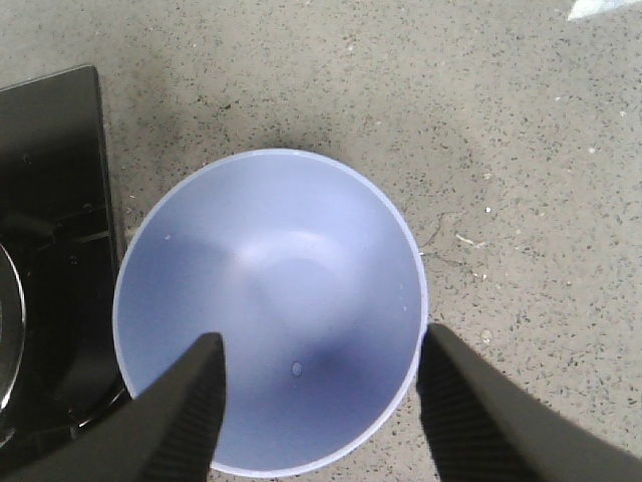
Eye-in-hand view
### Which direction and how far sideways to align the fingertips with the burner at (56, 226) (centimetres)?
Looks like 17.9 centimetres left.

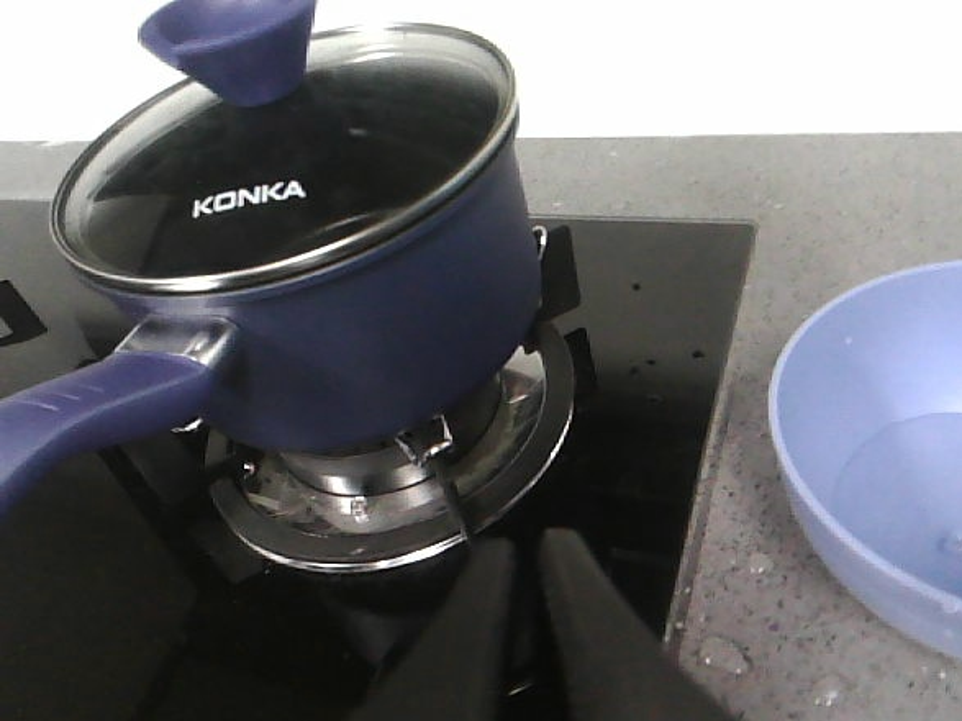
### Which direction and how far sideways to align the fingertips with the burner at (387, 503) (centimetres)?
Looks like 5.8 centimetres left.

